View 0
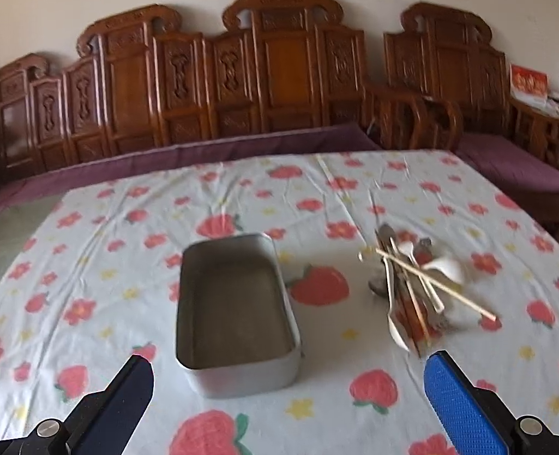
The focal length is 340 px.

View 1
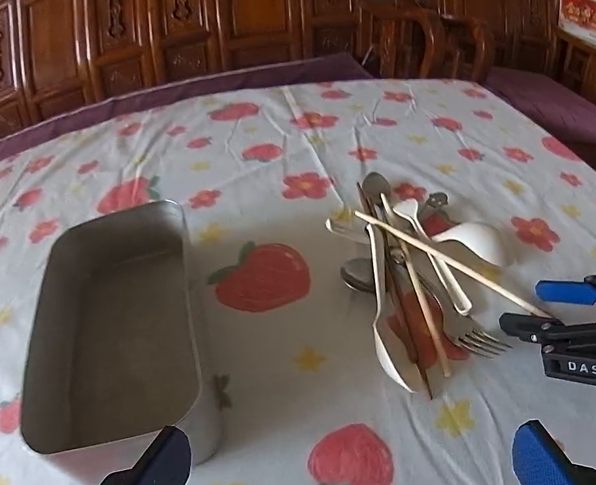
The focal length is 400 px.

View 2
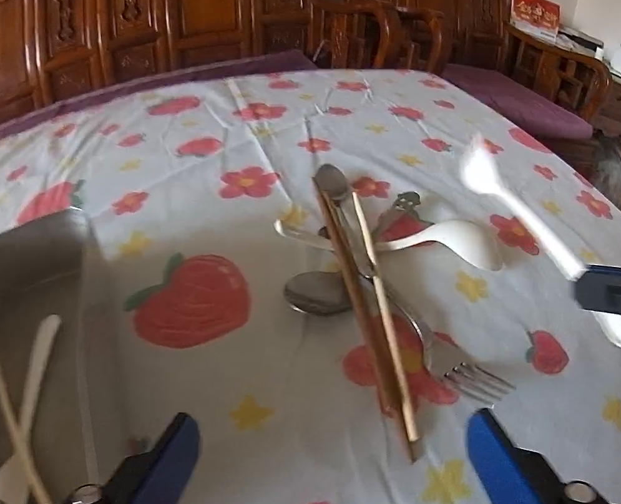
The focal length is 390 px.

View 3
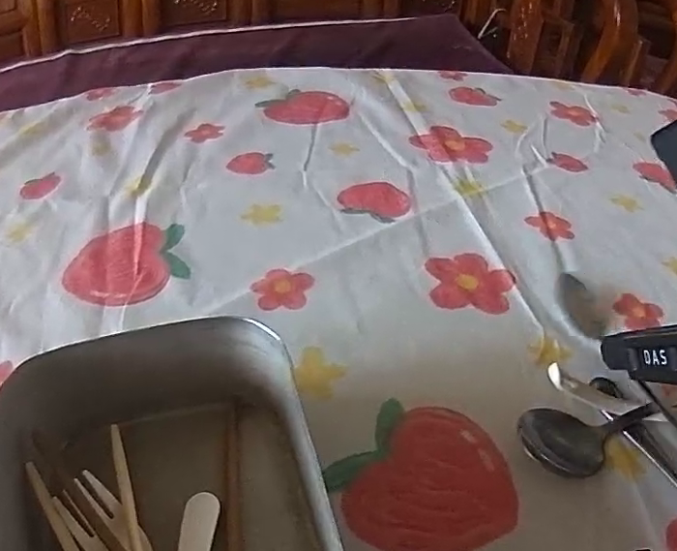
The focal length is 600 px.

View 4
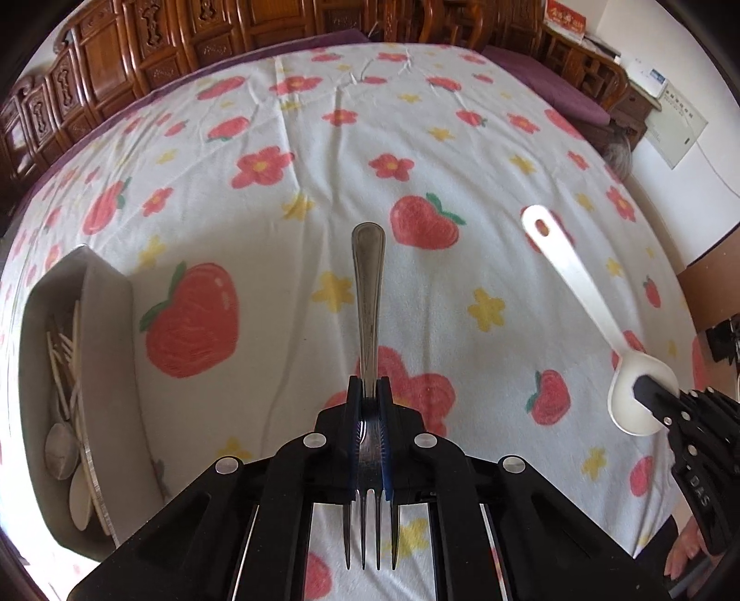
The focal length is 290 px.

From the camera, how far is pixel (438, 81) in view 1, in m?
0.74

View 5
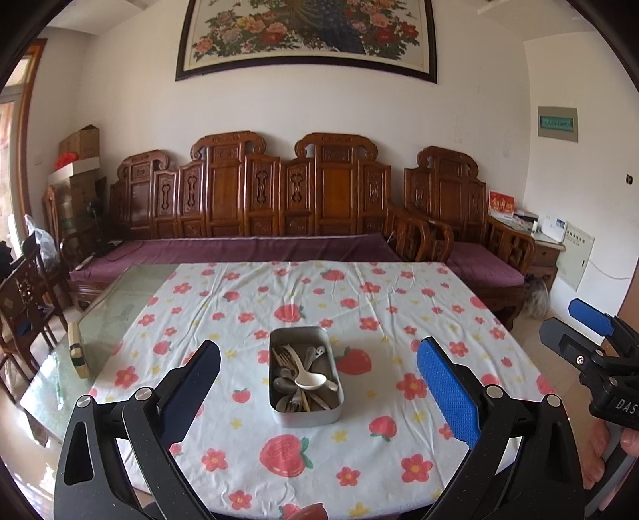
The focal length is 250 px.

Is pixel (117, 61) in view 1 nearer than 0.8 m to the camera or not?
No.

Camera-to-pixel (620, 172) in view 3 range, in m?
0.48

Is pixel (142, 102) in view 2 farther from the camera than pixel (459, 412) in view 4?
Yes.

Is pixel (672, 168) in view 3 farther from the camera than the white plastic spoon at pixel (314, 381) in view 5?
No.

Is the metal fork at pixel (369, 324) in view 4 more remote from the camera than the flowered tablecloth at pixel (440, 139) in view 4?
No.

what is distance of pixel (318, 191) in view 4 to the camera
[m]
0.19

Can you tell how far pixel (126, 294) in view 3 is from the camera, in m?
0.33

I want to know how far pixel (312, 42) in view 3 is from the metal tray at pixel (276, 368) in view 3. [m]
0.91

